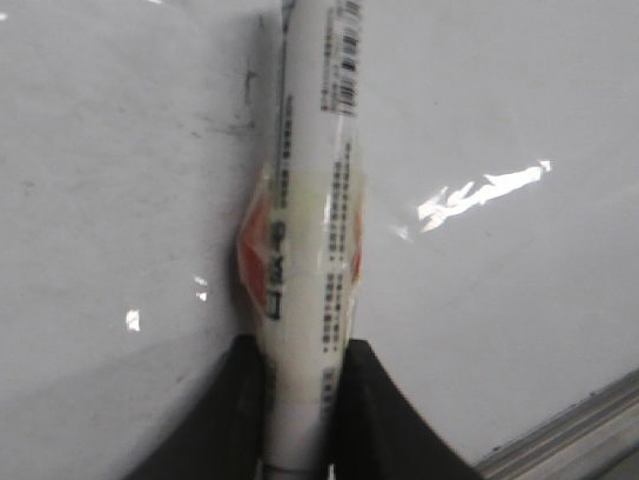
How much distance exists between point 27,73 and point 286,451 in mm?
86

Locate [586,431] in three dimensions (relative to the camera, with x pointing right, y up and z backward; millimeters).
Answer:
(78, -55, -175)

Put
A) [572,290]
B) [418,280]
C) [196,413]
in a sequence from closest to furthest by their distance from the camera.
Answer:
[196,413] → [418,280] → [572,290]

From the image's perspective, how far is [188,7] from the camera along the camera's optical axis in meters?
0.12

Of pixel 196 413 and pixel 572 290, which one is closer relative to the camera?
pixel 196 413

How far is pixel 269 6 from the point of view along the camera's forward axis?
132mm

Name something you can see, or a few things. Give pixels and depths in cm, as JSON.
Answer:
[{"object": "marker", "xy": [314, 230], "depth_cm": 9.4}]

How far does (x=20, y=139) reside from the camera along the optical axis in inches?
4.37

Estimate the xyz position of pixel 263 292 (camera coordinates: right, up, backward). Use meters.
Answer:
(-0.010, -0.009, -0.102)

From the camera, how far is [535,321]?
0.17 metres

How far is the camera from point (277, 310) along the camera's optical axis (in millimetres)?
97

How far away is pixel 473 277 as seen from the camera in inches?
6.29

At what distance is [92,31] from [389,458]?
0.10m

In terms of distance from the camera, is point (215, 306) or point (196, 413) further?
point (215, 306)

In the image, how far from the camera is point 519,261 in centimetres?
16.7

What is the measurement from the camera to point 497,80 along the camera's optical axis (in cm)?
16.3
